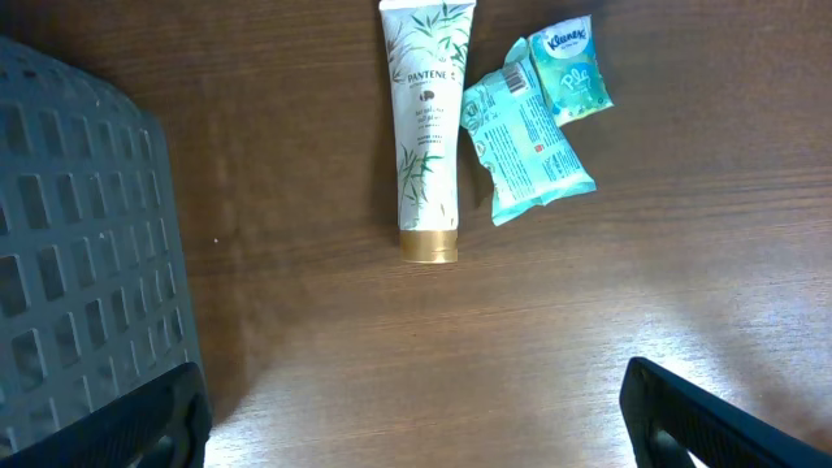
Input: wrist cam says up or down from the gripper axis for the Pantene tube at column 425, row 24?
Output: Up.
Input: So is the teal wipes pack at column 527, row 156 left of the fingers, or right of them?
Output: Right.
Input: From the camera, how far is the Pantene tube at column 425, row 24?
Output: About 32.8 centimetres.
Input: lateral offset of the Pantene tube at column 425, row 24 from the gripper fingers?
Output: Right: 0.7 centimetres.
